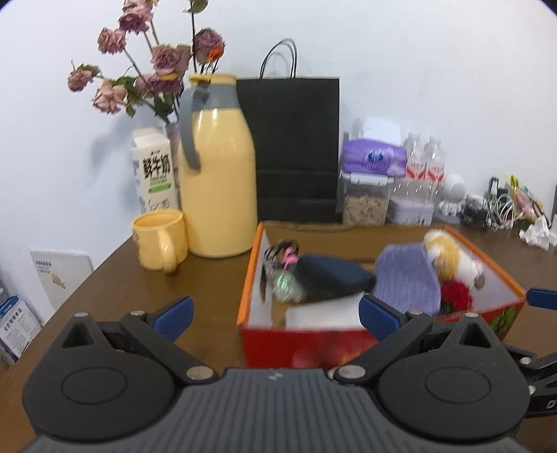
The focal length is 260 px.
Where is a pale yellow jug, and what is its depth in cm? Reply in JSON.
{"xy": [215, 153], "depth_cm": 38.1}
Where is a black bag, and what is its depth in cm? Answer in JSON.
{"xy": [291, 115], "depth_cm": 49.2}
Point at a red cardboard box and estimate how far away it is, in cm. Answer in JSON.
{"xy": [269, 345], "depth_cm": 20.2}
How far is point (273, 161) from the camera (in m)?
0.533
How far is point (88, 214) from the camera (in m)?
0.698
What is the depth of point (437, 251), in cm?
27.1
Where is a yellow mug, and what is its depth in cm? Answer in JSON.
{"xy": [159, 231], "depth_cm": 37.4}
